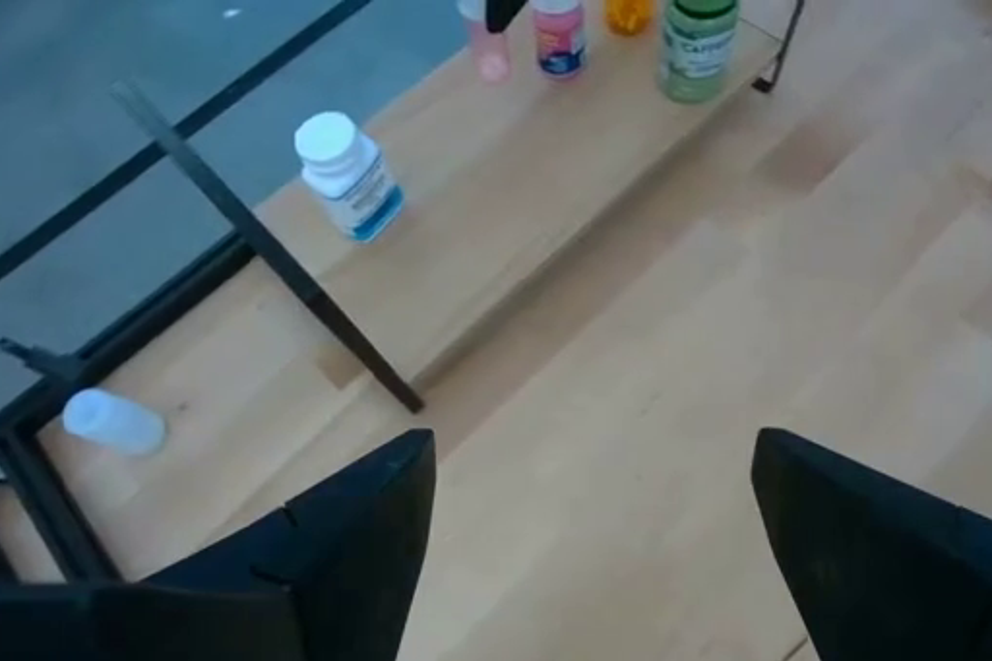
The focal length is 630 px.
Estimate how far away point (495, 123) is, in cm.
48.8
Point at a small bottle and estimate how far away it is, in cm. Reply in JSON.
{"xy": [109, 421], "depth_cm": 41.5}
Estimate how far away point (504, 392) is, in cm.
45.4
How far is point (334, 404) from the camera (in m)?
0.464
